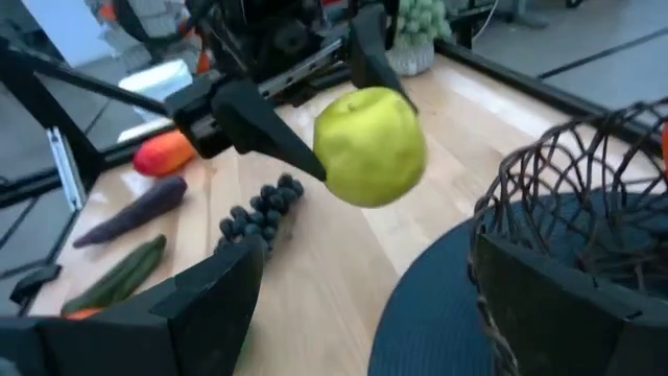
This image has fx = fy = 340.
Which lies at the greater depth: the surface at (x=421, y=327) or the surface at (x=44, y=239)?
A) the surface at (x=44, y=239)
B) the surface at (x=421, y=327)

A

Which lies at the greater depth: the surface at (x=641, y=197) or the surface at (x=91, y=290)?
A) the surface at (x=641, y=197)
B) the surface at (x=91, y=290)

B

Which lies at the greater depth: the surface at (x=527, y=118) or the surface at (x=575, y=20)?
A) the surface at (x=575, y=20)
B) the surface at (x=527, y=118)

A

